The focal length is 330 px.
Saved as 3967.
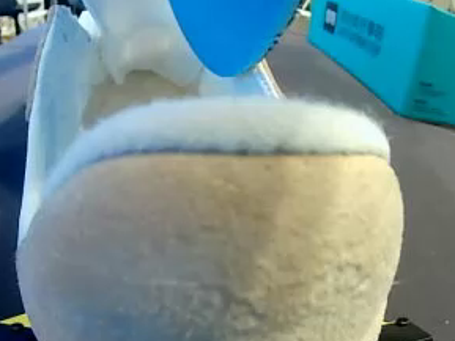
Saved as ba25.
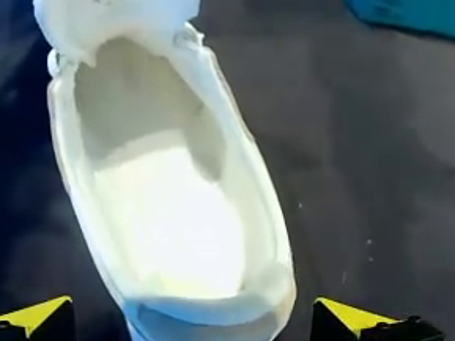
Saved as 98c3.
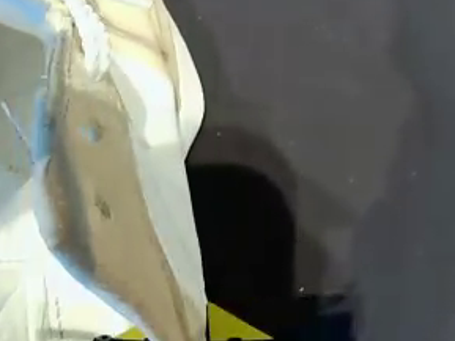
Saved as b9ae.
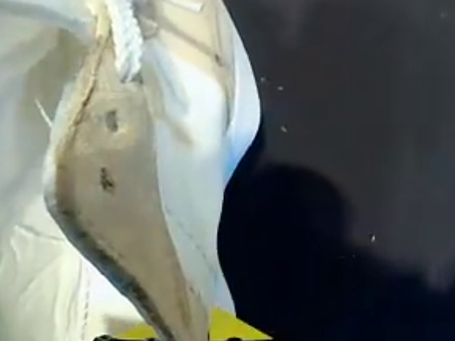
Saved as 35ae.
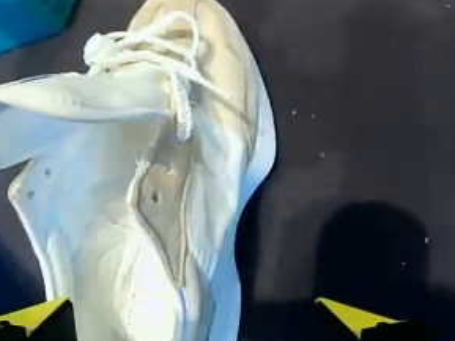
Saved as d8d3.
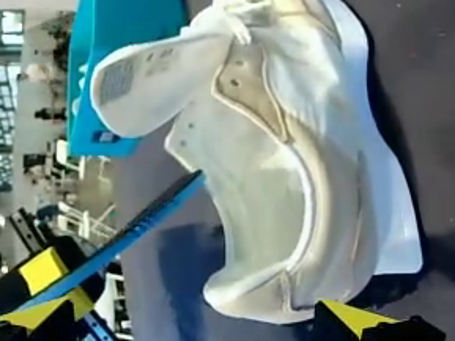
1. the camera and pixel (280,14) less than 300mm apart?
Yes.
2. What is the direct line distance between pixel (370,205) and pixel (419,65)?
93mm.
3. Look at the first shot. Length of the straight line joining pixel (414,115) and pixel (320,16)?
309mm.
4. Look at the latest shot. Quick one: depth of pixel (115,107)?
174mm.
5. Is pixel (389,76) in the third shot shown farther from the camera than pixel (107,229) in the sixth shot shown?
No.
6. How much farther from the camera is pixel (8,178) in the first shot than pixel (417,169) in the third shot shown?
42mm.
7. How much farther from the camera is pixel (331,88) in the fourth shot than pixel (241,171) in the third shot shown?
55mm.
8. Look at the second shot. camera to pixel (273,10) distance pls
334mm.
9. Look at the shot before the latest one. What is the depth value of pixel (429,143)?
193mm.
